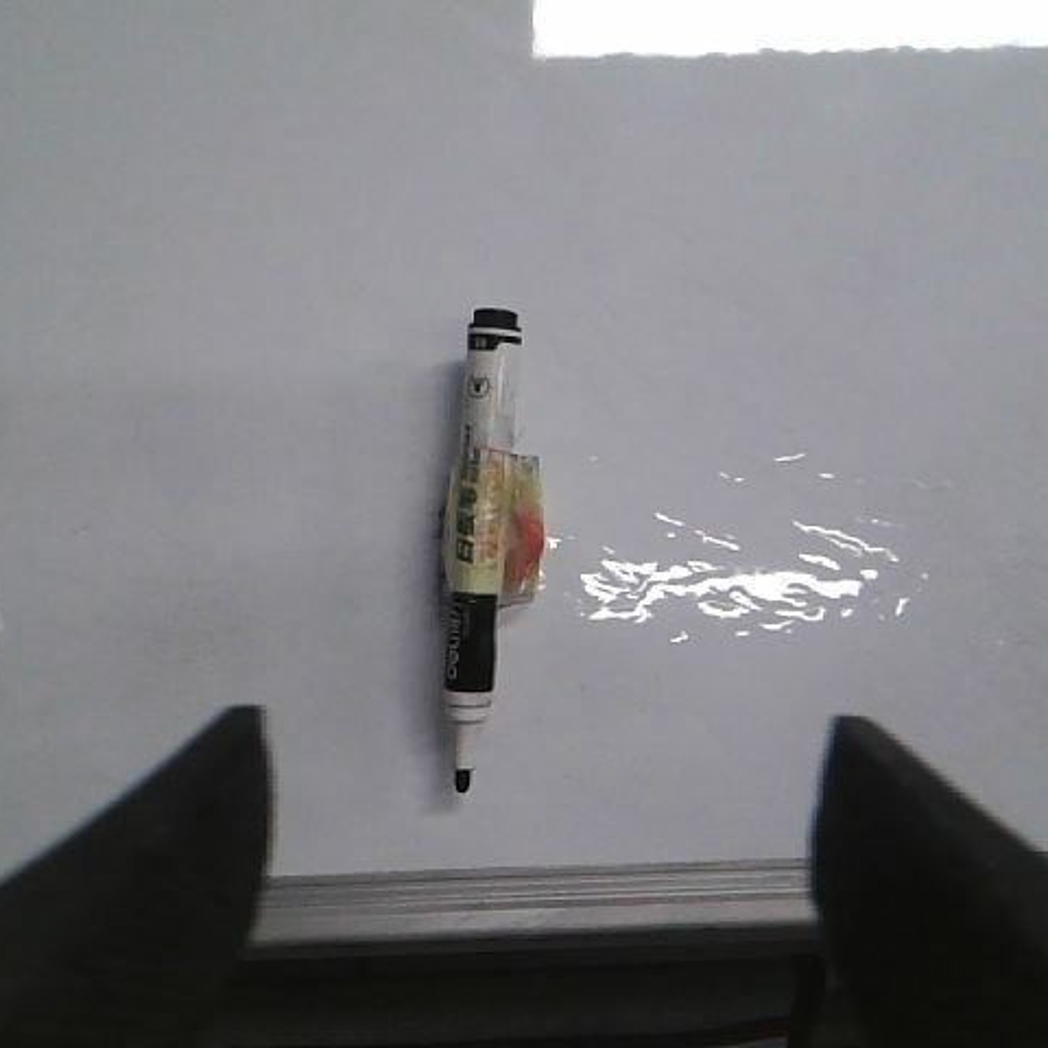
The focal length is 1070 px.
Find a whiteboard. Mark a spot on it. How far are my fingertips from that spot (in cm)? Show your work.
Where the fingertips would meet: pixel (543, 786), depth ≈ 11.6 cm
Whiteboard: pixel (896, 330), depth ≈ 33.4 cm
Ahead = object depth − fingertip depth = 33.4 − 11.6 = 21.8 cm
Right of the fingertips ≈ 10.8 cm
Down from the fingertips ≈ -7.9 cm
Straight-line distance = √(ahead² + right² + down²) = √(21.8² + 10.8² + (-7.9)²) = 25.6 cm
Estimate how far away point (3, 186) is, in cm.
31.5
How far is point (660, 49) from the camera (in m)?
0.331
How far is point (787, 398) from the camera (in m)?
0.331
